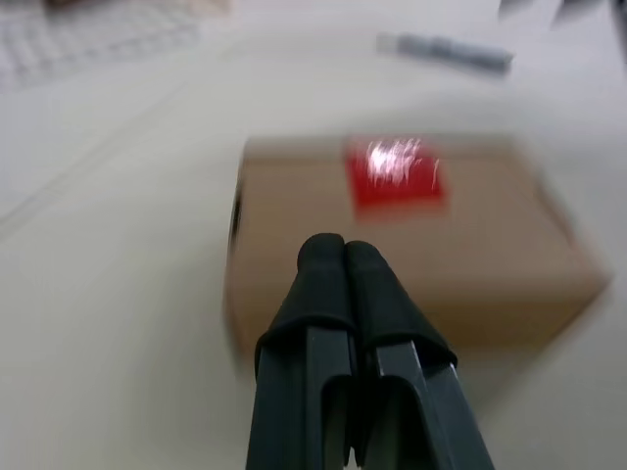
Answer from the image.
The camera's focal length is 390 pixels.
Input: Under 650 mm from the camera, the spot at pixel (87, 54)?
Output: yes
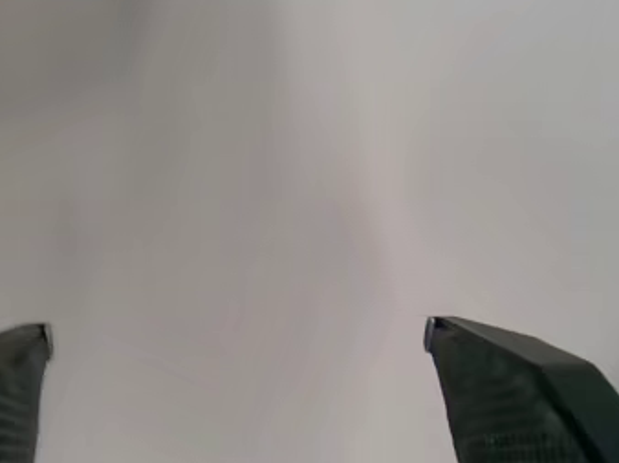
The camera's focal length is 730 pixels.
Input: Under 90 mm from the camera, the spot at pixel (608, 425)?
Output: yes
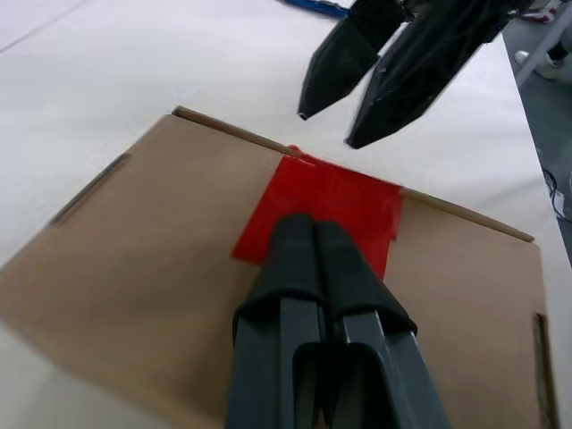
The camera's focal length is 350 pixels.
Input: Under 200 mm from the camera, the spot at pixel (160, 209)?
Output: yes
